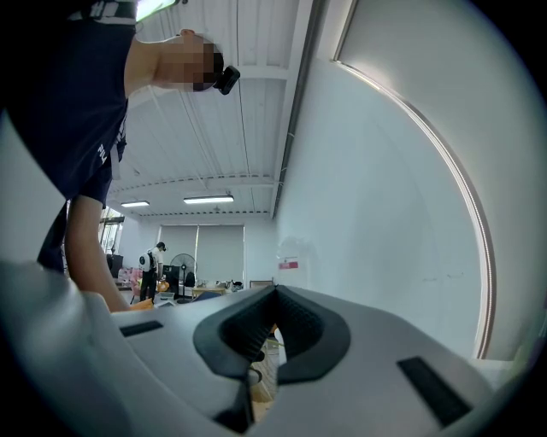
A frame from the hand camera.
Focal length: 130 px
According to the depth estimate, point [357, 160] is 49.6cm from the camera.
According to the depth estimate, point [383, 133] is 32.7cm from the camera.
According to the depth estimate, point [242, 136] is 179.5cm from the camera.
